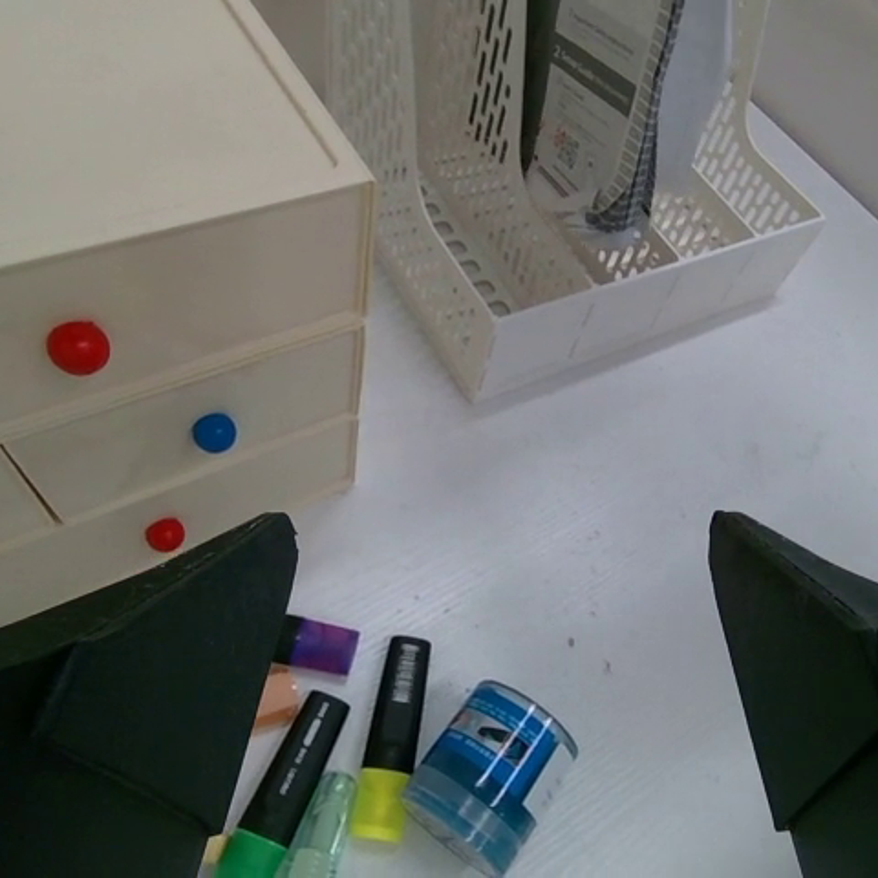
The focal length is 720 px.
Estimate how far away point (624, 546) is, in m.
0.48
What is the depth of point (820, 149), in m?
0.79
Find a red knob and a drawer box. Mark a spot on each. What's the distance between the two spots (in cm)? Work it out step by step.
Red knob: at (77, 342), depth ≈ 24.1 cm
Drawer box: at (94, 553), depth ≈ 36.0 cm
Gap across the image ≈ 11.1 cm
Depth gap = 36.0 - 24.1 = 11.9 cm
Distance = √(gap across the image² + depth gap²) = √(11.1² + 11.9²) = 16.3 cm
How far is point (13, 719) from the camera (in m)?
0.07
